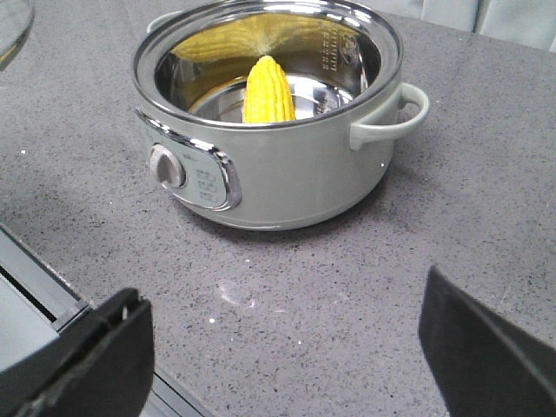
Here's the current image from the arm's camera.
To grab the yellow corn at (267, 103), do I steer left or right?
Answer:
Left.
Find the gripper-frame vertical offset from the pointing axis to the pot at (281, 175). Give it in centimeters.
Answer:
3.0 cm down.
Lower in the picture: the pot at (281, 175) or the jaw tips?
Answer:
The jaw tips.
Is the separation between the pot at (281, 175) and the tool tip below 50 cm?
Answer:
Yes.
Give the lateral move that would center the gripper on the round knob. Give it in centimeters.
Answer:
9.5 cm to the left.
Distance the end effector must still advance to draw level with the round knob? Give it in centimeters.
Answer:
24.3 cm.
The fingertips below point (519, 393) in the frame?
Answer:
No.
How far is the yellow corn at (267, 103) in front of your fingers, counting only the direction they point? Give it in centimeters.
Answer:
30.5 cm.
